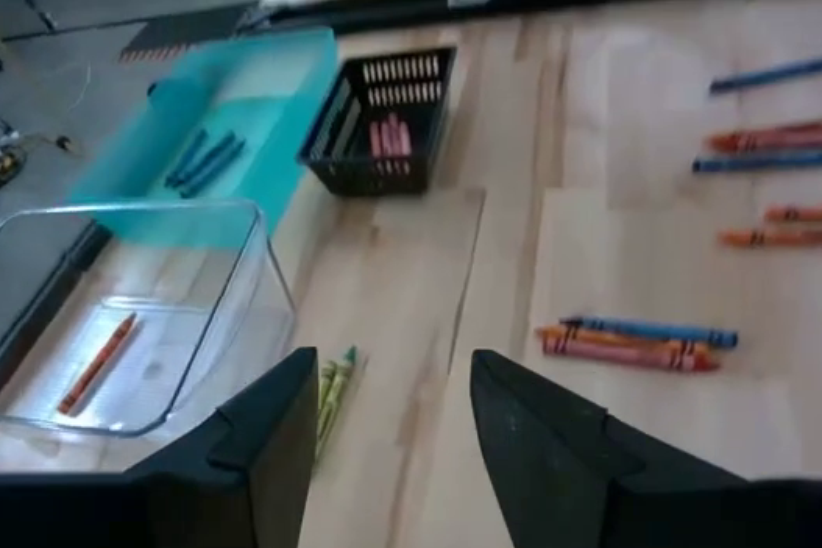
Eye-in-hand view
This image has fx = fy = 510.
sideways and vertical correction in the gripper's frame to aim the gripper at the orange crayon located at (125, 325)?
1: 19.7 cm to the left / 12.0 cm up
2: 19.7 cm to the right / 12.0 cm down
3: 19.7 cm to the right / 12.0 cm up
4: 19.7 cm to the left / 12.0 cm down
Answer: 4: 19.7 cm to the left / 12.0 cm down
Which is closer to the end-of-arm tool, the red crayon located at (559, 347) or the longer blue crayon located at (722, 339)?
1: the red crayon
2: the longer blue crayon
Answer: 1: the red crayon
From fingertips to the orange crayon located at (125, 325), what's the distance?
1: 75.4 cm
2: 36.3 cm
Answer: 2: 36.3 cm
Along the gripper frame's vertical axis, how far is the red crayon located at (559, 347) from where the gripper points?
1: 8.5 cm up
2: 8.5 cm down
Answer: 2: 8.5 cm down
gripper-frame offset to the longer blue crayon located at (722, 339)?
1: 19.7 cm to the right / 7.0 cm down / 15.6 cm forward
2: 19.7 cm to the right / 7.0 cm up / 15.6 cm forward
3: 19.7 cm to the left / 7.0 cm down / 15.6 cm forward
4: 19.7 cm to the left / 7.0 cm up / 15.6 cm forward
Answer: 1: 19.7 cm to the right / 7.0 cm down / 15.6 cm forward
